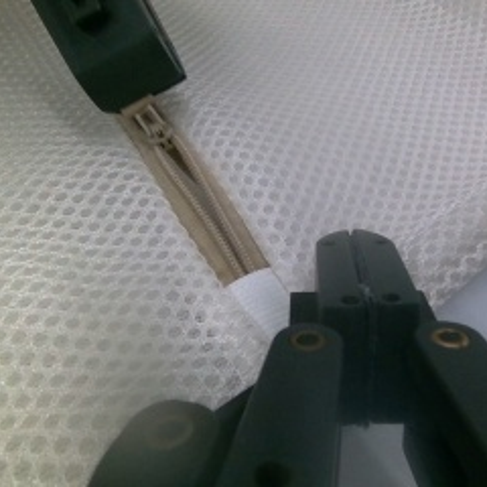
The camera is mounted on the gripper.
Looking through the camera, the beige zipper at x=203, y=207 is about 109 mm away.
